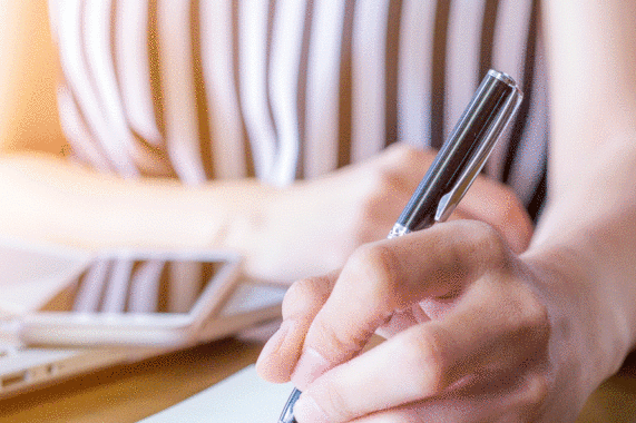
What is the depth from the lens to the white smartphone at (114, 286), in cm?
63.7
